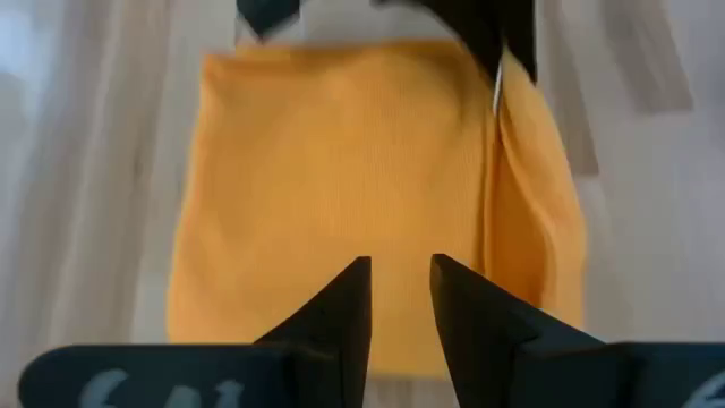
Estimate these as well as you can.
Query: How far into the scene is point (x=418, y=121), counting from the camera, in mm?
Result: That's 176 millimetres.
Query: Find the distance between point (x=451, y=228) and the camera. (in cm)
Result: I'd estimate 16.1 centimetres.
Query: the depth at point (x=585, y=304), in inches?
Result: The depth is 5.8 inches.
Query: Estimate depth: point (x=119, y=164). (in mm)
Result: The camera is 199 millimetres from point (x=119, y=164).
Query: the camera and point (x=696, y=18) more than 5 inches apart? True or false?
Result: true
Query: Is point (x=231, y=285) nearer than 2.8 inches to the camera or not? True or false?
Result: false
